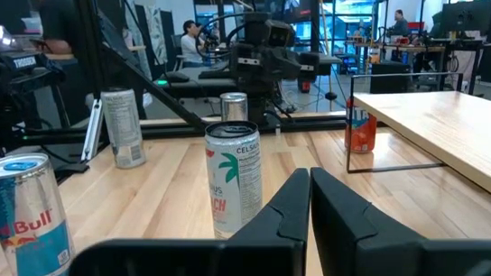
Q: If the arm carries something sideways from the silver can seen at x=233, y=136 to the blue Red Bull can seen at x=34, y=235, which direction does it move across the picture, left or right?
A: left
Q: Interpolating halfway from the silver can seen at x=233, y=136 toward the blue Red Bull can seen at x=34, y=235, is the new point to the right or left of where you started?
A: left
